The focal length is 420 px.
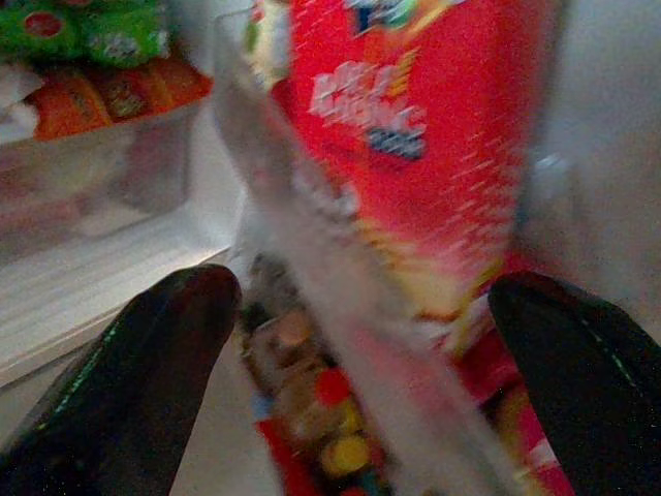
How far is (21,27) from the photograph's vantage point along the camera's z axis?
0.389 metres

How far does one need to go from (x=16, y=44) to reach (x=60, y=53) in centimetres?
3.6

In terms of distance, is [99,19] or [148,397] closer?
[148,397]

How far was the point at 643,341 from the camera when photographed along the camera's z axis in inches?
2.65

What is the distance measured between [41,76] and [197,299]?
47.3cm

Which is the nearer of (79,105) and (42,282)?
(79,105)

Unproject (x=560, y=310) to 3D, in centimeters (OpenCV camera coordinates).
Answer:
(4.3, 1.2, 7.7)

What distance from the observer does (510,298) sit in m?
0.093

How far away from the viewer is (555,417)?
78 mm

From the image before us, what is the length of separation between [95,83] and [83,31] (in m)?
0.053

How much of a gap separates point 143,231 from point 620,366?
70.5 centimetres

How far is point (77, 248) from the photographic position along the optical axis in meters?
0.633

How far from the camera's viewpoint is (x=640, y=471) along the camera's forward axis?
6.5 centimetres

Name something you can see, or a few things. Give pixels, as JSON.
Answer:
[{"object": "red carton", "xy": [413, 133]}]

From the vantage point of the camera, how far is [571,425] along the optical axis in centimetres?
7.3

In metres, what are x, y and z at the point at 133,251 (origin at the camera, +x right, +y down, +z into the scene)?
(-0.313, 0.010, 0.658)

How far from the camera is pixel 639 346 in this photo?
6.6 cm

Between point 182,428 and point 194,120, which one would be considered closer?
point 182,428
